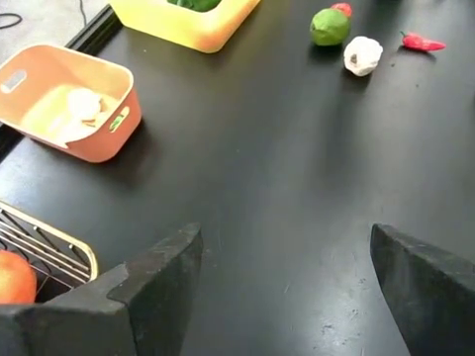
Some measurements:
The approach depth from the fingertips to the red chilli located at (416, 43) is about 36 centimetres.
The lateral move that lines the hand up with the red chilli located at (416, 43) is 20 centimetres to the right.
In the eye-in-hand camera, the up/down gap between the gripper's aim and the red chilli located at (416, 43) is 8 centimetres up.
